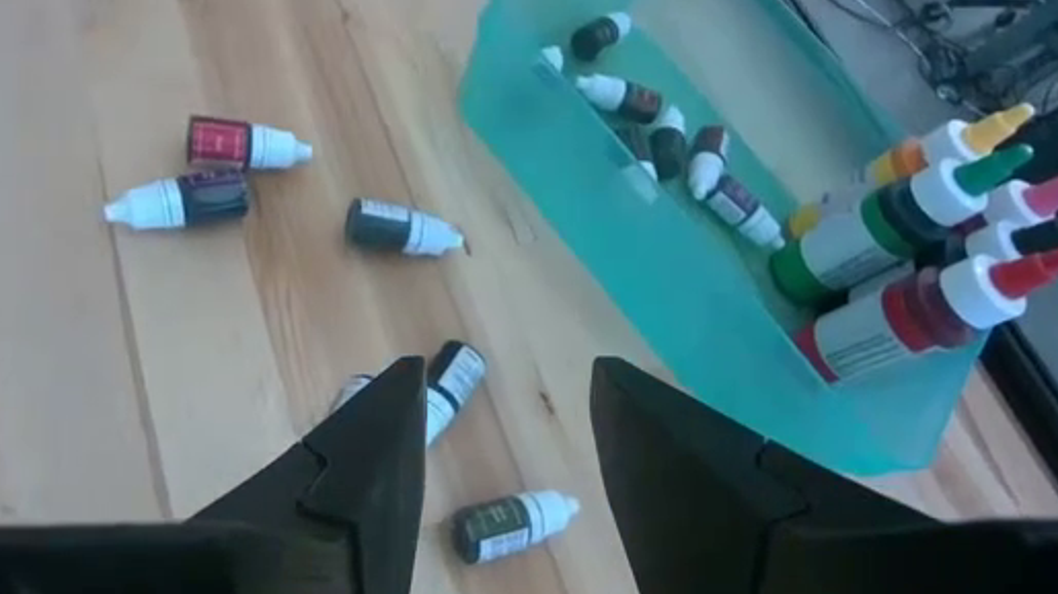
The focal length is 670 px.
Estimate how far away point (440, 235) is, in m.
0.277
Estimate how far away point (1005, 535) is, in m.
0.036
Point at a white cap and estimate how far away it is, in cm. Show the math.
Location: (148, 208)
Edge pixels: (105, 207), (180, 202)
Span in the image = √((180 - 105)² + (207 - 202)²) = 75 px
Physical span ≈ 2.6 cm
Depth = focal length × physical span / span in the image = 670 × 2.6 / 75 = 23.2 cm
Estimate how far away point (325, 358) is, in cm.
25.0
